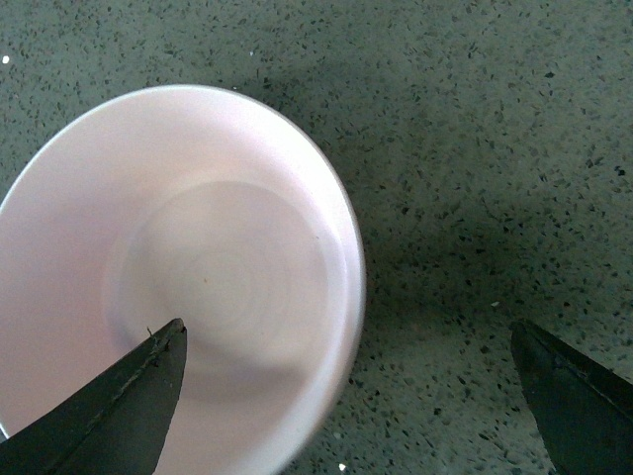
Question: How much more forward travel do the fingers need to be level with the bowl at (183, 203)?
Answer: about 2.6 in

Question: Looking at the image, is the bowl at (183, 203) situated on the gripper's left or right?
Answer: left

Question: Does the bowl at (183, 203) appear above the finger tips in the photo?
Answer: yes

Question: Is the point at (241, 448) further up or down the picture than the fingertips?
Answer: down

